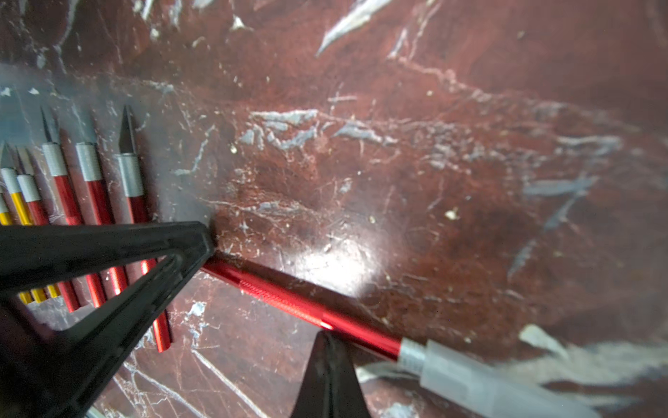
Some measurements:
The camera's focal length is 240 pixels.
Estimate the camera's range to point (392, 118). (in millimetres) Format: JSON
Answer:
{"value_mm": 71}
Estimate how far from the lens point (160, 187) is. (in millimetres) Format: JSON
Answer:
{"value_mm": 125}
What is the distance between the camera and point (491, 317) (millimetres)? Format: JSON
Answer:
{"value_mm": 72}
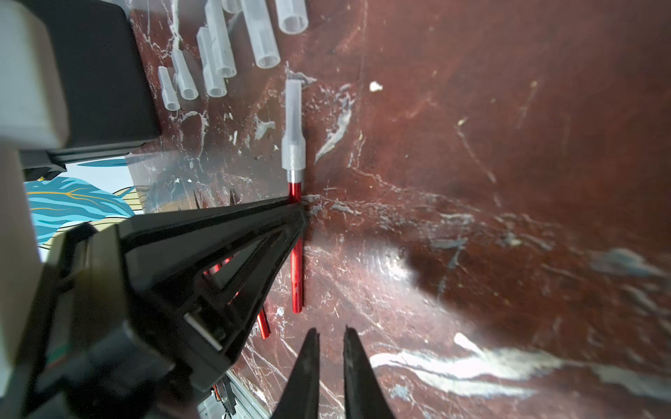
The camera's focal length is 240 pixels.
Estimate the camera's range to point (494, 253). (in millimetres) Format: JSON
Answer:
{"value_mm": 79}
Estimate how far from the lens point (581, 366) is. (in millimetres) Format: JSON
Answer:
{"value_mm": 70}
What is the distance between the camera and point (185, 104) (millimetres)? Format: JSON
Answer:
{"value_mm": 228}
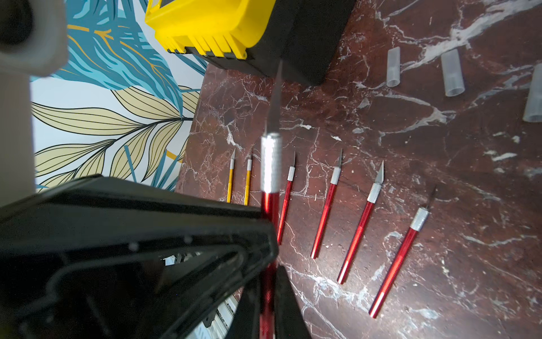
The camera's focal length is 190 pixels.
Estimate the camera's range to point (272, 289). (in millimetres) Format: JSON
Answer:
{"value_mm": 82}
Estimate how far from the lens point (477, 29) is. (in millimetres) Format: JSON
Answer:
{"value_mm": 174}
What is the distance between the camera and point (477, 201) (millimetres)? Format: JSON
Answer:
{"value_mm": 159}
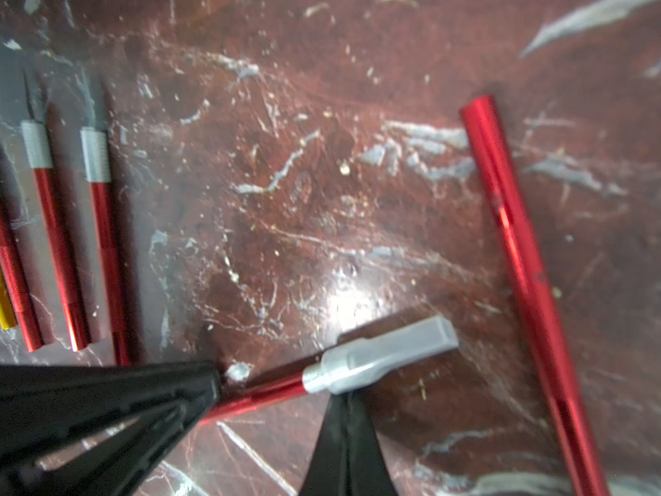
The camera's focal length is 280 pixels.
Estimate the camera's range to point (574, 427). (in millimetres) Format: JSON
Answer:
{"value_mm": 64}
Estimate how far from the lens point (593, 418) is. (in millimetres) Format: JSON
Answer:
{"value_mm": 68}
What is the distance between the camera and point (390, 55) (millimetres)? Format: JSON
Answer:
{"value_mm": 71}
